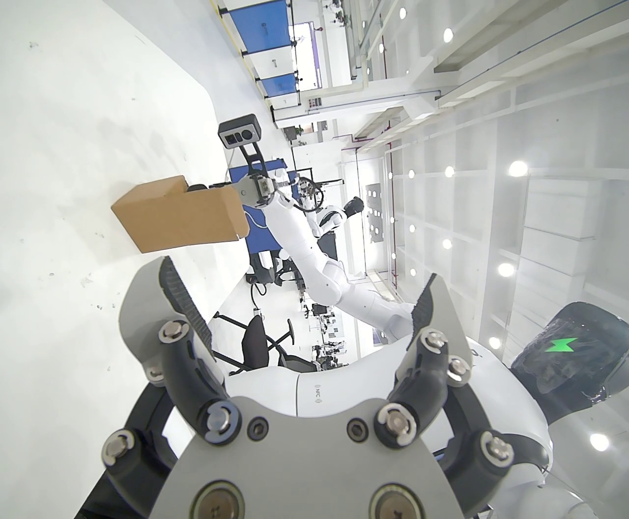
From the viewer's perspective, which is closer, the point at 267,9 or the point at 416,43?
the point at 267,9

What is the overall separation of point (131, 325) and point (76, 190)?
304 mm

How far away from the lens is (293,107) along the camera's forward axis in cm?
567.1

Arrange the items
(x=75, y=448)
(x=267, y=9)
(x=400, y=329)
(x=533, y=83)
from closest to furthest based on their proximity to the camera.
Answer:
1. (x=75, y=448)
2. (x=400, y=329)
3. (x=533, y=83)
4. (x=267, y=9)

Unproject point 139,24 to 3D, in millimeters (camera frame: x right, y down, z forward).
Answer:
(-1270, -1837, 1592)

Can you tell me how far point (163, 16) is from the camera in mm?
1913

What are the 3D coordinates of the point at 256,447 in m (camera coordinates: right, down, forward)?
(-0.012, 0.043, 0.054)

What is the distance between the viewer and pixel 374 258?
7002 mm

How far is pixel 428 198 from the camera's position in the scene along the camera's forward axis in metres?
5.849

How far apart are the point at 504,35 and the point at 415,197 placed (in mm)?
3570

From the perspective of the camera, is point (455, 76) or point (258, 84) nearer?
point (455, 76)

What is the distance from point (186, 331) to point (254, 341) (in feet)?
5.464

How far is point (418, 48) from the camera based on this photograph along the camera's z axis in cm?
461.2

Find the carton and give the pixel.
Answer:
[176,216]

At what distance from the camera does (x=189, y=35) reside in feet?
7.759

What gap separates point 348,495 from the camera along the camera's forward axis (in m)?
0.047

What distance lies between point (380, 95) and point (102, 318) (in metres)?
6.394

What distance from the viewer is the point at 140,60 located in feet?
1.315
